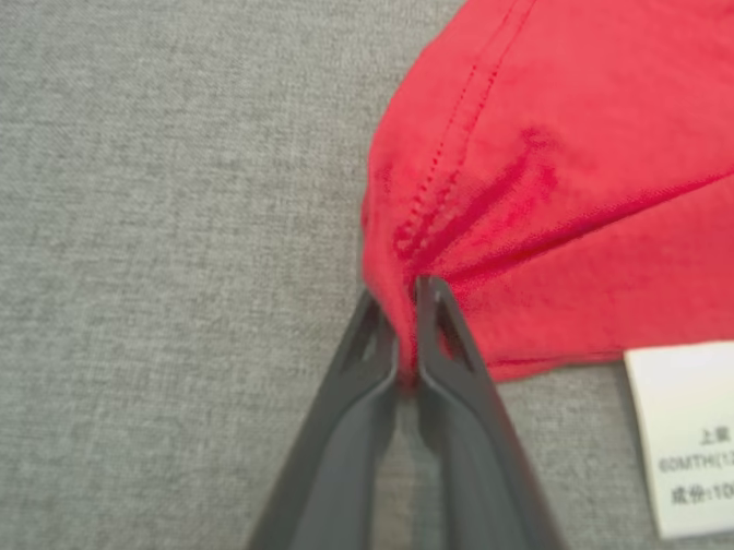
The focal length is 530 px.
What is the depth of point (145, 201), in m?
0.110
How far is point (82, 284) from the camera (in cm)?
10.0
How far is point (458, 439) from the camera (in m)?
0.071
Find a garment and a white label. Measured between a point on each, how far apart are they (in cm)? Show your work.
Garment: at (733, 132), depth ≈ 12.7 cm
White label: at (703, 386), depth ≈ 9.7 cm
Offset in the image plane ≈ 6.0 cm
Depth offset = 12.7 - 9.7 = 3.0 cm
Distance = √(offset in the image plane² + depth offset²) = √(6.0² + 3.0²) = 6.7 cm
